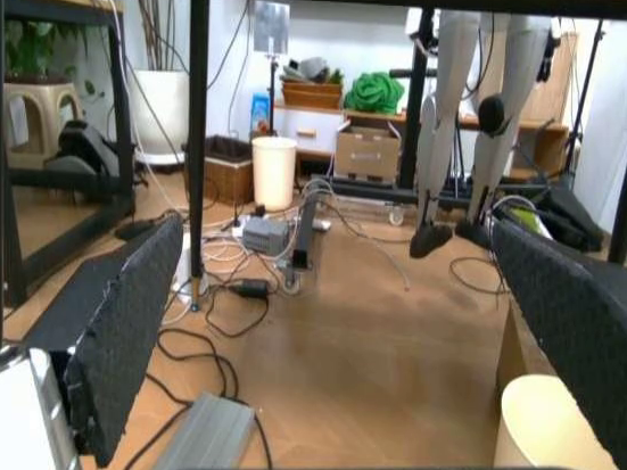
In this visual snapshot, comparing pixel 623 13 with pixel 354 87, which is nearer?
pixel 623 13

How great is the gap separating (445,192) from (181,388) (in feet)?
5.239

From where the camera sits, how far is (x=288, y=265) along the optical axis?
1.288m

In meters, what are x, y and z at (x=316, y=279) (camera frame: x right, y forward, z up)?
(0.015, 1.441, -0.128)

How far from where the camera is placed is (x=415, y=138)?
1874 millimetres

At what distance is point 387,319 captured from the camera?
1.261 meters

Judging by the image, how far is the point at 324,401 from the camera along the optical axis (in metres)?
0.947

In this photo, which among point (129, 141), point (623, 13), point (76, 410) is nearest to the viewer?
point (76, 410)

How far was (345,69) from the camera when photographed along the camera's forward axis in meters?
2.552

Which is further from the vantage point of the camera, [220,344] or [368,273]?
[368,273]

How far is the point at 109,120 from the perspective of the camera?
271.7 centimetres

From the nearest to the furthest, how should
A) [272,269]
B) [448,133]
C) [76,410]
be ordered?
1. [76,410]
2. [448,133]
3. [272,269]

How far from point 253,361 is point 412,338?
50.7 centimetres

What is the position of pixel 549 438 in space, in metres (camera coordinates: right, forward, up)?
(0.407, 0.652, -0.264)

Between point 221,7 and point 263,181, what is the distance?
1.196m

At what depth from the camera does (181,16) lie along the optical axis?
2550 mm

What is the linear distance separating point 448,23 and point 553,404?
0.748 meters

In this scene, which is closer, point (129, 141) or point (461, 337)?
point (461, 337)

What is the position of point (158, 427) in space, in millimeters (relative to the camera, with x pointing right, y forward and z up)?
(-353, 833, -329)

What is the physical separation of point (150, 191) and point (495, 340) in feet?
5.964

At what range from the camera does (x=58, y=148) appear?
194.6cm

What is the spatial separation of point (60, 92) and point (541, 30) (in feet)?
7.408

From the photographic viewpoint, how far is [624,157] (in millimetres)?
1824
